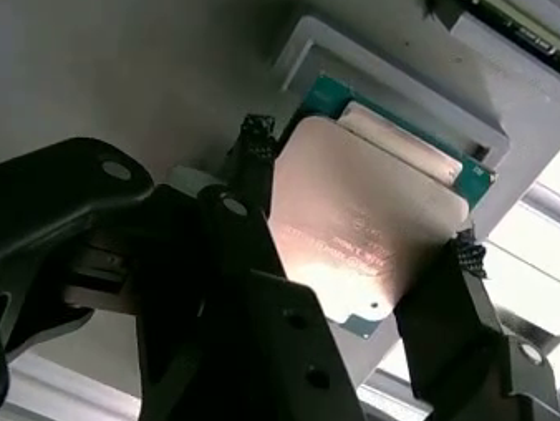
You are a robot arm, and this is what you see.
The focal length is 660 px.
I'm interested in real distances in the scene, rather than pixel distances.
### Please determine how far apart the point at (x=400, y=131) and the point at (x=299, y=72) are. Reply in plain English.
approx 27 mm

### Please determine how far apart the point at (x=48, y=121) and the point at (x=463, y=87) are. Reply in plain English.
approx 104 mm

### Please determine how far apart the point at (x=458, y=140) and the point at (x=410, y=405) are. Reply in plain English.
approx 106 mm

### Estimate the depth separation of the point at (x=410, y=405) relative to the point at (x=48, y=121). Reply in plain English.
I'd say 50 mm.

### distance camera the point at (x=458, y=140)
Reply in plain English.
I'd say 156 mm.

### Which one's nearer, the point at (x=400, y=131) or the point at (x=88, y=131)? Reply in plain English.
The point at (x=400, y=131) is in front.

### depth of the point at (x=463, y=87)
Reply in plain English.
161 mm from the camera.

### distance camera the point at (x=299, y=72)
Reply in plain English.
That's 150 mm.

